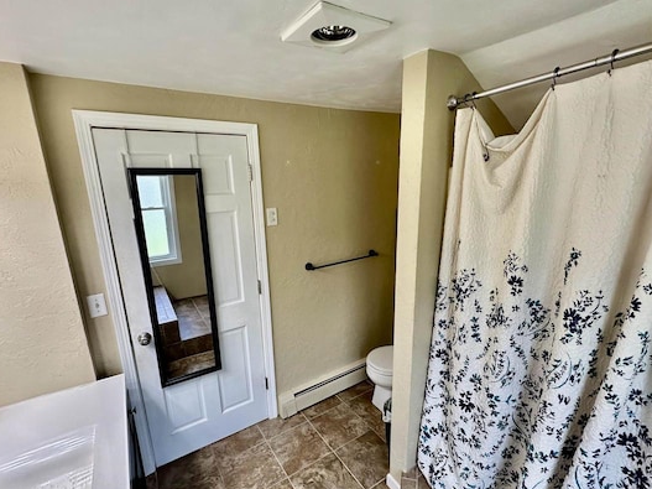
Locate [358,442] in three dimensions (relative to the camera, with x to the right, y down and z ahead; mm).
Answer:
(211, 1306, 2032)

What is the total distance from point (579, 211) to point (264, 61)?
1261 millimetres

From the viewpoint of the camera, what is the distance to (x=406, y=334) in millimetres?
1458

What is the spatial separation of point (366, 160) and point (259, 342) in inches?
58.5

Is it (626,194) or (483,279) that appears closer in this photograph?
(626,194)

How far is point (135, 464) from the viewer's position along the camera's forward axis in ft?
5.69

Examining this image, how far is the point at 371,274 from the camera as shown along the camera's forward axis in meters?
2.57

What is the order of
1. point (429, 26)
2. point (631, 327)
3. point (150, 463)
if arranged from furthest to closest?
point (150, 463) > point (429, 26) > point (631, 327)

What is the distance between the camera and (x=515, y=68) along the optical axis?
4.29 ft

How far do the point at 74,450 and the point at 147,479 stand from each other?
0.90 m

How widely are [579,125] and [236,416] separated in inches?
91.9

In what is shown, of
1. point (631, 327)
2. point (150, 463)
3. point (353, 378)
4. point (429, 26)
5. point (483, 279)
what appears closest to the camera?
point (631, 327)

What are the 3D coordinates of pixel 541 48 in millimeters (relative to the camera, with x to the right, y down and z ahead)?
(776, -701, 1177)

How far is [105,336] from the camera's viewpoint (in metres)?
1.57

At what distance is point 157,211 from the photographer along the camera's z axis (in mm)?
1649

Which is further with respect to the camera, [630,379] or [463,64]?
[463,64]

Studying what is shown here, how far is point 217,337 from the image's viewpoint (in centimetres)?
191

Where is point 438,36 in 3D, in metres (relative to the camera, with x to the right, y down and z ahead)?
(0.39, -0.72, 1.14)

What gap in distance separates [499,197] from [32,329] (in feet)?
6.47

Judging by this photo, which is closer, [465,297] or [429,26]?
[429,26]

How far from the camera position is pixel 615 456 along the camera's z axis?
94cm

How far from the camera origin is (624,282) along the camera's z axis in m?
0.96

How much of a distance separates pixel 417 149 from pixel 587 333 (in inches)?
34.0
